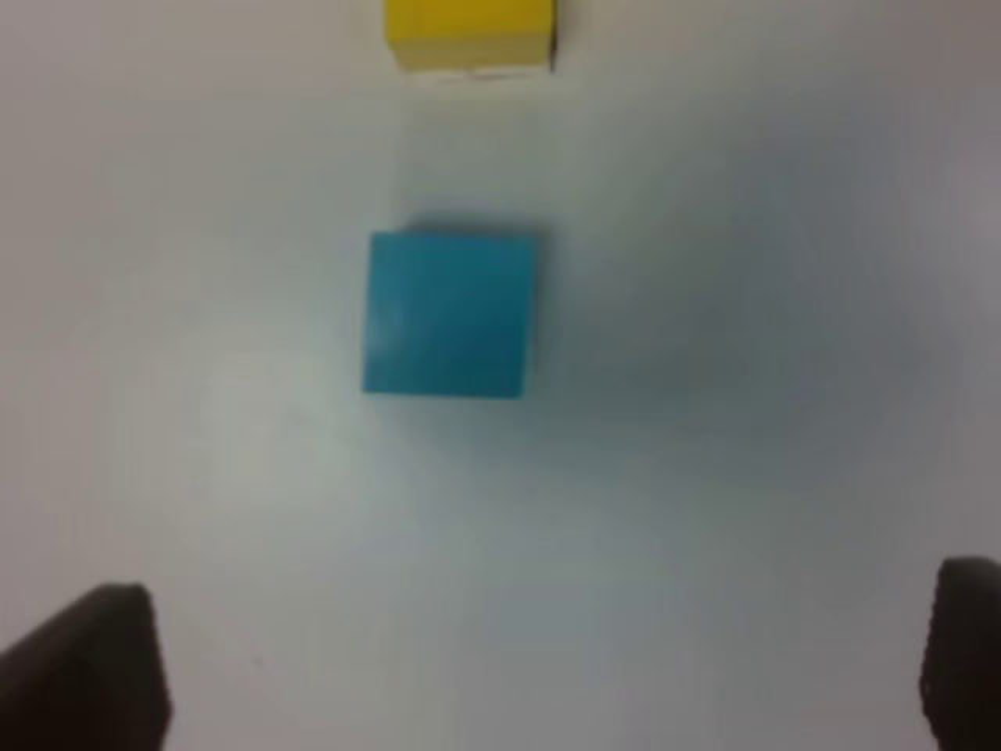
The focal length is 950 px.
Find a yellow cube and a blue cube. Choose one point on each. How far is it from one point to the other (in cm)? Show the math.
Yellow cube: pixel (471, 32), depth: about 23.2 cm
Blue cube: pixel (449, 313), depth: about 23.6 cm
Offset in the image plane: about 6.8 cm
Depth offset = 23.6 - 23.2 = 0.4 cm
Straight-line distance = sqrt(offset in the image plane^2 + depth offset^2) = sqrt(6.8^2 + 0.4^2) = 6.8 cm
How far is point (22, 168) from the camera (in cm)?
27.1
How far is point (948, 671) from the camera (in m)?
0.114
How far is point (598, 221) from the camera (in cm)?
27.5
